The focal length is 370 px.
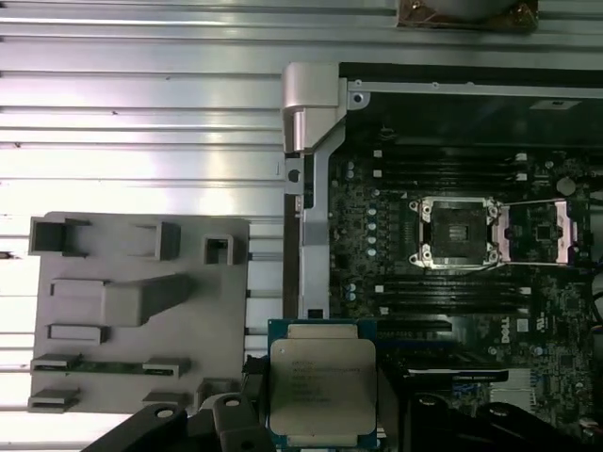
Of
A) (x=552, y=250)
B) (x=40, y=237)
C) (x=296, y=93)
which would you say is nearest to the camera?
(x=296, y=93)

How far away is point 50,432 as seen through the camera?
38.7 cm

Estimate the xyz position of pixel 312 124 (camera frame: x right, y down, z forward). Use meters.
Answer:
(0.007, -0.069, 0.241)

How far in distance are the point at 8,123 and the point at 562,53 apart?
0.624 meters

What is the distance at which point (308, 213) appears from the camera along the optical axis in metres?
0.250

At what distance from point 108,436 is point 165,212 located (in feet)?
1.093

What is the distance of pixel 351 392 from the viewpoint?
14.4 cm

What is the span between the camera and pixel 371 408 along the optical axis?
0.473ft

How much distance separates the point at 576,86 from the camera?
24.4 centimetres

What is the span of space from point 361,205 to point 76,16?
38.1 centimetres

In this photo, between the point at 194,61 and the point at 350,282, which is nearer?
the point at 350,282

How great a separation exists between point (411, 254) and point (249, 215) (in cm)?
17.6

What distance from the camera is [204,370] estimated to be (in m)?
0.389

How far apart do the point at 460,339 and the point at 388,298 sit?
87mm

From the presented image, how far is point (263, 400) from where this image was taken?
128 mm

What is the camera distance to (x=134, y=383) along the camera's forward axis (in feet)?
1.263

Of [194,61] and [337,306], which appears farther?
[194,61]

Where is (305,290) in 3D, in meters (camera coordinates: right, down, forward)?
(0.003, 0.037, 0.232)

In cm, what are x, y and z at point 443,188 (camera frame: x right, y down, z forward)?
(14.9, -4.4, 39.0)

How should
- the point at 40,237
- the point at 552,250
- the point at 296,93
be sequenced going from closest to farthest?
the point at 296,93, the point at 40,237, the point at 552,250

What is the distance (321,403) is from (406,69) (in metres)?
0.206

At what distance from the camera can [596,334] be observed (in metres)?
0.380
